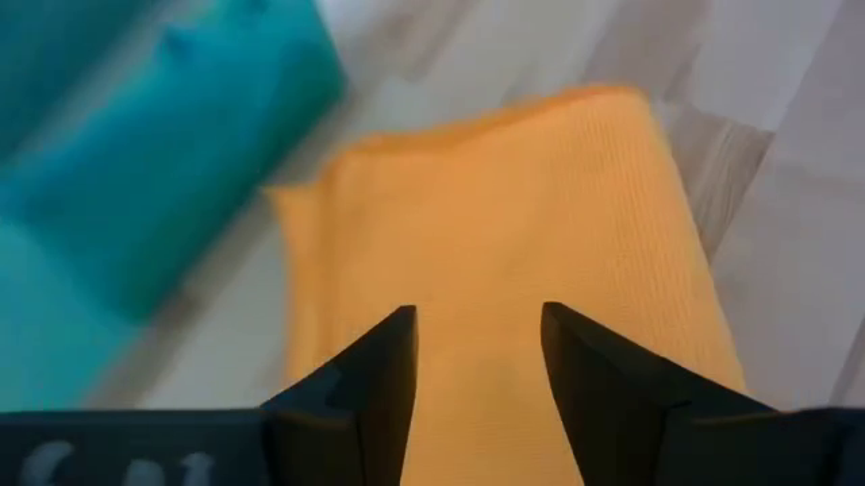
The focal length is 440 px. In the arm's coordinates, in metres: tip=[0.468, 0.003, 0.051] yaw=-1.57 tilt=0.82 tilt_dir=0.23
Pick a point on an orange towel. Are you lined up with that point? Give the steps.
Orange towel: pixel (500, 213)
Going straight down, the gripper lands at: (499, 358)
Gap right in the image: about 0.004 m
Gap up in the image: about 0.054 m
Image right, in the arm's axes = (cos(yaw), sin(yaw)) = (cos(-1.57), sin(-1.57)) = (0.001, -1.000)
Image up, in the arm's axes = (-sin(yaw), cos(yaw)) = (1.000, 0.001)
Move = gap right * image right + gap up * image up = 0.004 * (0.001, -1.000) + 0.054 * (1.000, 0.001) = (0.054, -0.004) m
New position = tip + move = (0.468, 0.003) + (0.054, -0.004) = (0.522, -0.001) m
Length of the move = sqrt(0.054^2 + (-0.004)^2) = 0.054 m
Lined up (within 0.02 m)? 0.054 >= 0.02, so no
